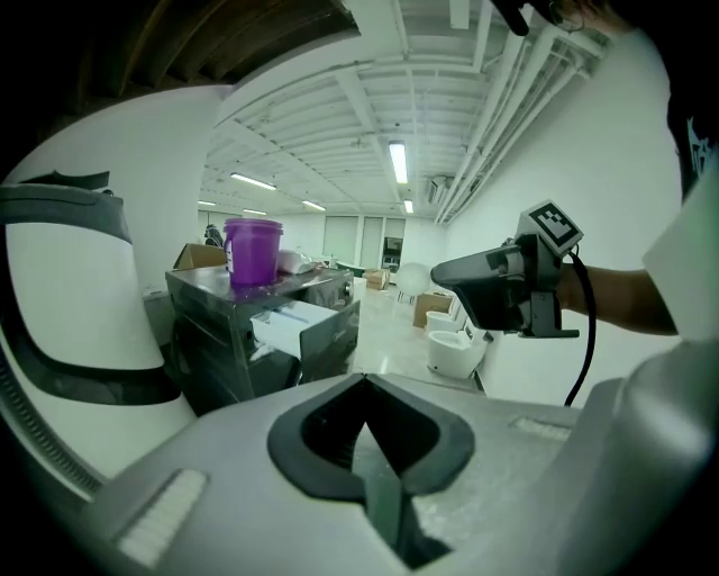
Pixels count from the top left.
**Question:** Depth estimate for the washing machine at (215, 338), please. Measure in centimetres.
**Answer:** 31.3 cm

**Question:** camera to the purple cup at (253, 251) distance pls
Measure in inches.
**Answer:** 15.1 in

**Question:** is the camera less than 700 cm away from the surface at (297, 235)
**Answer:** Yes

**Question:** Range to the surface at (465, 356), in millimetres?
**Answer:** 1574 mm

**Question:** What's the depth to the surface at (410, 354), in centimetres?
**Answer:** 207.6 cm

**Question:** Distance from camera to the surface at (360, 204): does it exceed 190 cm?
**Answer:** Yes

